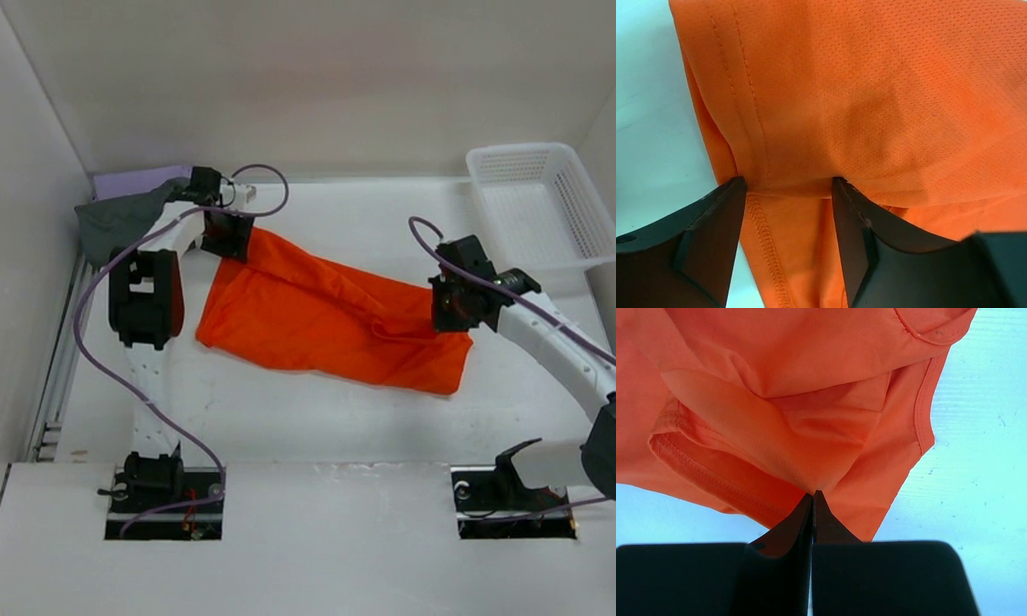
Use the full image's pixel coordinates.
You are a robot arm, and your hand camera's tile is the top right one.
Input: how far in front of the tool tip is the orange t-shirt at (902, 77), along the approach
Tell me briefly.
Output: 1.8 centimetres or so.
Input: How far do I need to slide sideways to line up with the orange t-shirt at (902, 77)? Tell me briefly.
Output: Around 4.8 centimetres right.
